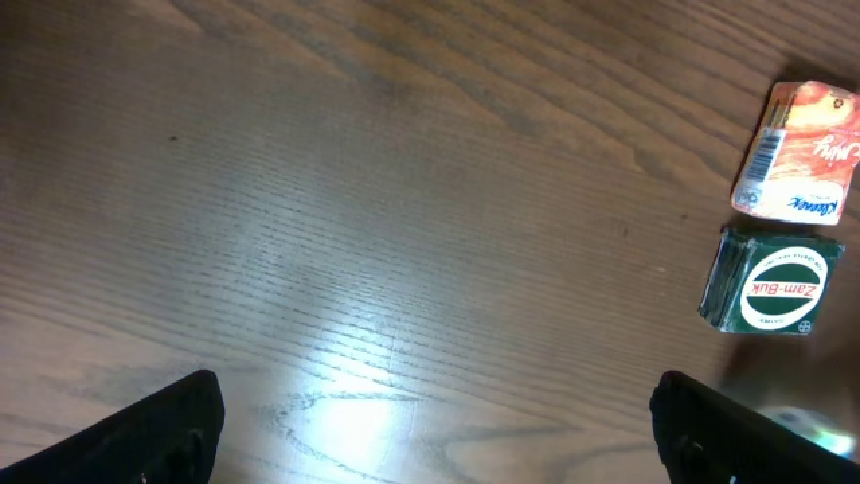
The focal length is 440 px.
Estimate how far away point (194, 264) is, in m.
0.251
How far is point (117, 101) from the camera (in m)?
0.222
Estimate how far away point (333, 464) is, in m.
0.303
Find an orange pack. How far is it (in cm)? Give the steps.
Location: (793, 183)
Edges: (781, 219), (827, 84)
Apparent size = √((827 - 781)² + (219 - 84)²) = 143 px
Physical size ≈ 7.3 cm
Depth = focal length × physical size / apparent size = 440 × 7.3 / 143 = 22.5 cm
